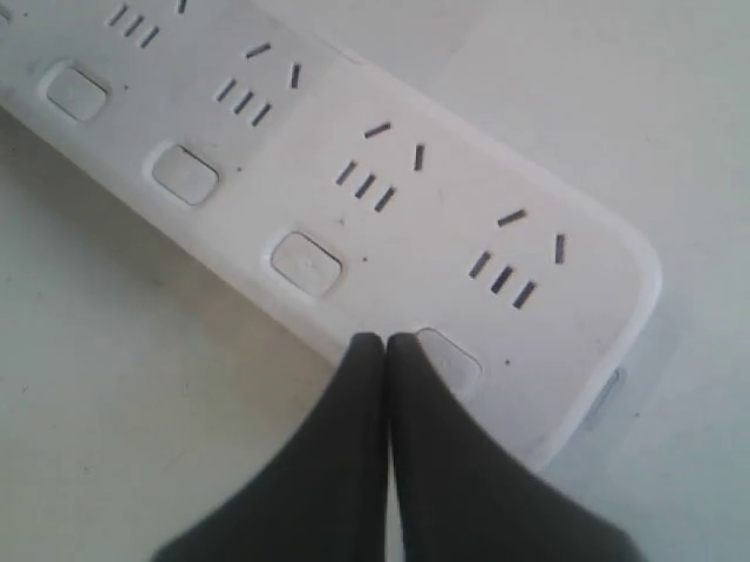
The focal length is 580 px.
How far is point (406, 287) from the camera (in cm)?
13.6
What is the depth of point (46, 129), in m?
0.151
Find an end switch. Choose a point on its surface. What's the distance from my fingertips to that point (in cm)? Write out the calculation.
Where the fingertips would meet: at (371, 406), depth ≈ 12.0 cm
End switch: at (451, 362), depth ≈ 13.1 cm
Forward = object depth - fingertip depth = 13.1 - 12.0 = 1.1 cm
Right of the fingertips ≈ 1.8 cm
Down from the fingertips ≈ -0.7 cm
Total distance = √(forward² + right² + down²) = √(1.1² + 1.8² + (-0.7)²) = 2.2 cm
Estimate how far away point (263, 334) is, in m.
0.170
